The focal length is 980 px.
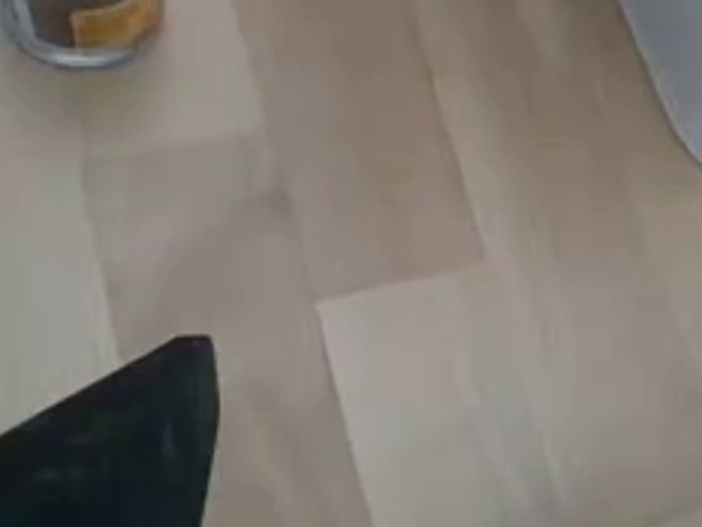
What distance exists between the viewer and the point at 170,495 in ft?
0.31

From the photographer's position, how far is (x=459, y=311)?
0.25 metres

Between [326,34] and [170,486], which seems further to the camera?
[326,34]

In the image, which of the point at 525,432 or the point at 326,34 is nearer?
the point at 525,432

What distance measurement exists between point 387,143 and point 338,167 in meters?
0.01

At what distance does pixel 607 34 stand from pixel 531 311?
3.61 inches

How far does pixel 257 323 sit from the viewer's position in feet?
0.79

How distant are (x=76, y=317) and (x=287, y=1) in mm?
103

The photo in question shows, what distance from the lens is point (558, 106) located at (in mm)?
275

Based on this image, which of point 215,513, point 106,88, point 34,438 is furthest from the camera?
point 106,88

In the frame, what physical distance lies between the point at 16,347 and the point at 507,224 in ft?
0.41

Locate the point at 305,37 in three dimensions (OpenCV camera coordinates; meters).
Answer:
(-0.012, -0.062, 0.267)

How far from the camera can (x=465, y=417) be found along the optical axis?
0.24m

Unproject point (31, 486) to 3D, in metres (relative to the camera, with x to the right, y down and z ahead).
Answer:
(-0.023, 0.016, 0.072)

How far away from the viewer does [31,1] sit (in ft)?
0.74

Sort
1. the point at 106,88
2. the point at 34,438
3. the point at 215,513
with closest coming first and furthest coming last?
the point at 34,438, the point at 215,513, the point at 106,88

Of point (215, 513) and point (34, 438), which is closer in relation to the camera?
point (34, 438)

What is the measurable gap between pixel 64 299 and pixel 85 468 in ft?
0.54

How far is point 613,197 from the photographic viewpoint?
0.883 ft

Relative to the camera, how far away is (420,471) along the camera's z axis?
0.24m

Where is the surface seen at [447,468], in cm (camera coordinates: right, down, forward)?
(2.4, 5.0, 23.8)

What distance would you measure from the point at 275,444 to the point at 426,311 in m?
0.05

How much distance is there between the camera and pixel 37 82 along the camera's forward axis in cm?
24.9
